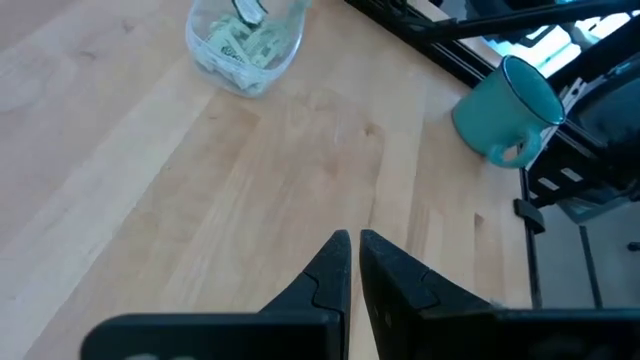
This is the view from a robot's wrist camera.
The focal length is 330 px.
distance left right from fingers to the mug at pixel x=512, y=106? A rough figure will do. Right by 22 cm
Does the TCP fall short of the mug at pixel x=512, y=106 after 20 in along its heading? No
